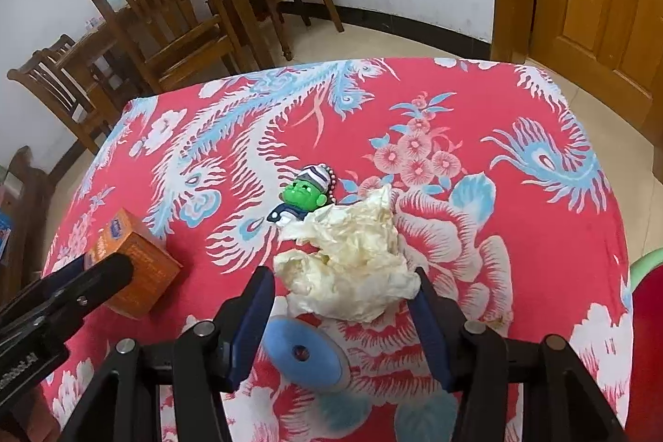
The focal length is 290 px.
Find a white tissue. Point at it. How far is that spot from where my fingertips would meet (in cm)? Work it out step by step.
Where the fingertips would meet: at (345, 278), depth ~ 12.9 cm
White tissue: at (359, 272), depth ~ 10.8 cm
Forward = object depth - fingertip depth = 10.8 - 12.9 = -2.1 cm
Right of the fingertips ~ 0.5 cm
Down from the fingertips ~ -0.8 cm
Total distance = sqrt(forward**2 + right**2 + down**2) = sqrt((-2.1)**2 + 0.5**2 + (-0.8)**2) = 2.3 cm
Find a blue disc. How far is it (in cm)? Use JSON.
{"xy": [302, 351], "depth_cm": 12.7}
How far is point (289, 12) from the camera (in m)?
1.816
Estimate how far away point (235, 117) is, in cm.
25.3
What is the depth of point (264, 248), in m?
0.167
